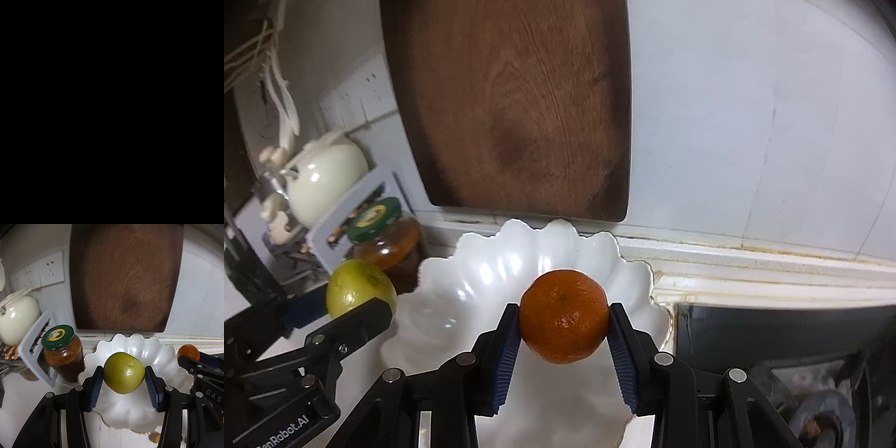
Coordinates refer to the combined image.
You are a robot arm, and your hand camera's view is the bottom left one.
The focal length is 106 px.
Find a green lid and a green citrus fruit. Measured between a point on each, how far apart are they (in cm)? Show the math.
Green lid: pixel (57, 338), depth ≈ 19.4 cm
Green citrus fruit: pixel (124, 373), depth ≈ 9.7 cm
Difference across the image ≈ 14.5 cm
Depth difference = 19.4 - 9.7 = 9.7 cm
Straight-line distance = √(difference across the image² + depth difference²) = √(14.5² + 9.7²) = 17.4 cm
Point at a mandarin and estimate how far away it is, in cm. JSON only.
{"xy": [188, 352], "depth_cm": 15.4}
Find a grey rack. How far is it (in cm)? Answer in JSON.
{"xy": [35, 348], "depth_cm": 18.5}
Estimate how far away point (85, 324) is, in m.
0.29
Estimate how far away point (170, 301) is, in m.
0.25
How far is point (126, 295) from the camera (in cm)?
24.2
